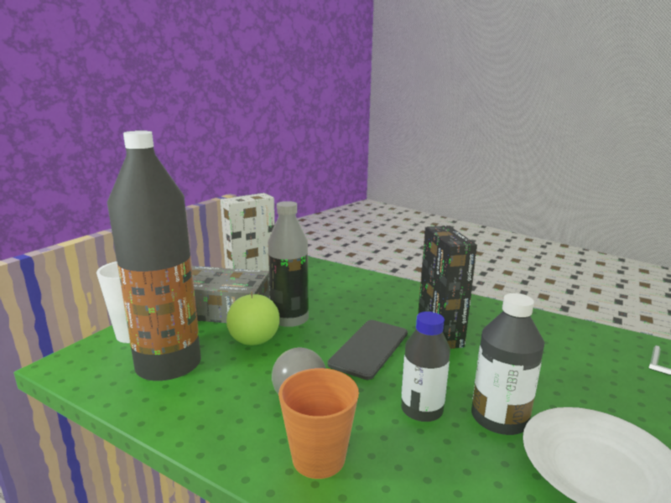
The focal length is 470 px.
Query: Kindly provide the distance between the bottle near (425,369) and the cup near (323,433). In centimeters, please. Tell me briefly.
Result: Around 14.5 cm.
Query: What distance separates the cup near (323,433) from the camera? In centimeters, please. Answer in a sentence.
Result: That's 44.2 cm.
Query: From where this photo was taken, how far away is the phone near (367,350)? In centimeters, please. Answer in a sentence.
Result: It's 67.8 cm away.
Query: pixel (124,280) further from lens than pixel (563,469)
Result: Yes
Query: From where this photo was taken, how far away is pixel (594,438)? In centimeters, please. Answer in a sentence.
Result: It's about 52.2 cm away.
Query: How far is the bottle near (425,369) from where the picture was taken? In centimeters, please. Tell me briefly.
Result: Close to 52.7 cm.
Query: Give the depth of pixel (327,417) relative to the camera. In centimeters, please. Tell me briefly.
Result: Depth: 43.3 cm.
